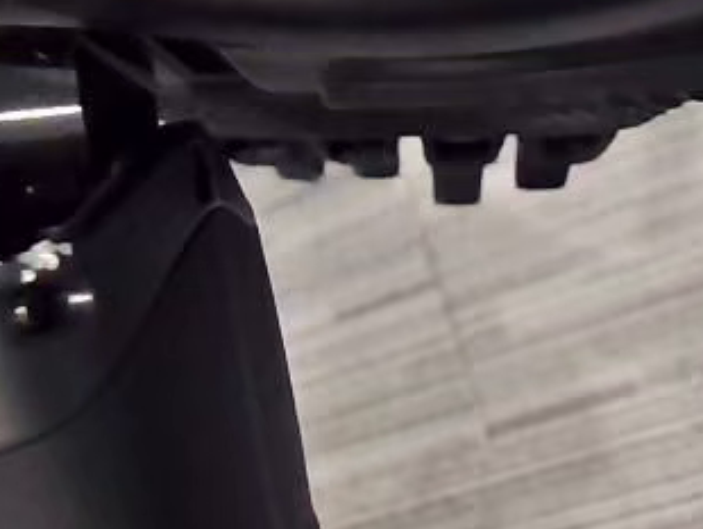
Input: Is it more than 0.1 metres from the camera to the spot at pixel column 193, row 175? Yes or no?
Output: no
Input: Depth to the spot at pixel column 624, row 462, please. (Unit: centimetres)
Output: I'd estimate 58.1 centimetres.
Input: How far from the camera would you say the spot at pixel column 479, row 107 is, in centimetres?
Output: Somewhere near 7.6 centimetres.
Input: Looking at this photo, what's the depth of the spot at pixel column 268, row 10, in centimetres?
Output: The spot at pixel column 268, row 10 sits about 5.3 centimetres away.
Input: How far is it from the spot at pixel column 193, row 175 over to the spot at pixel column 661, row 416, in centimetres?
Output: Roughly 58.7 centimetres.
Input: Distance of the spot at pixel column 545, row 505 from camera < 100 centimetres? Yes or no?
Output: yes
